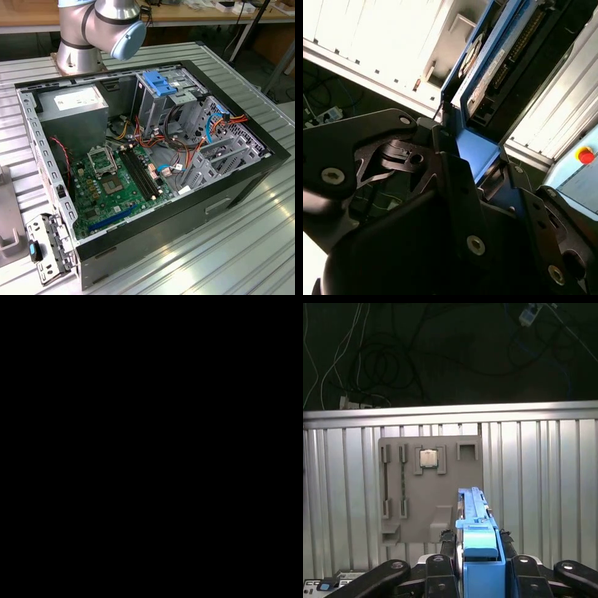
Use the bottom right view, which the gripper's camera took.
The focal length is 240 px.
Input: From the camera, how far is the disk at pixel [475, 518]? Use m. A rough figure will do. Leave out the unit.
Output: 0.16
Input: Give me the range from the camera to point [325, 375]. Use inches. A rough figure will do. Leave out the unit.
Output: 54
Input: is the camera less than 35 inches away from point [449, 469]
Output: yes
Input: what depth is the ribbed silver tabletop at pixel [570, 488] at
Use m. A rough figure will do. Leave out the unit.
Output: 0.49
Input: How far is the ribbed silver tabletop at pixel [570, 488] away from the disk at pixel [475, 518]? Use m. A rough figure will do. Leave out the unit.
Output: 0.40
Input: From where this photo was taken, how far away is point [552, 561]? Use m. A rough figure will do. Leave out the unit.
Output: 0.49
